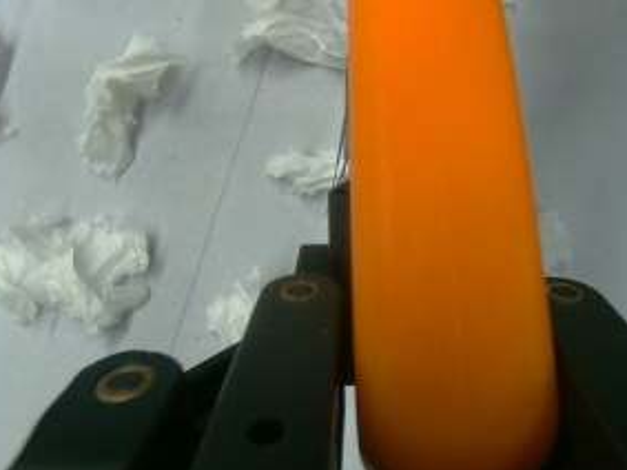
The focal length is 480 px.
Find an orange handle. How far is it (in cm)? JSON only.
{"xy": [455, 360], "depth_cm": 6.6}
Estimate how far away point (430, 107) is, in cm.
7.5
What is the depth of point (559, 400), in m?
0.068
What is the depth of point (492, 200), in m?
0.072
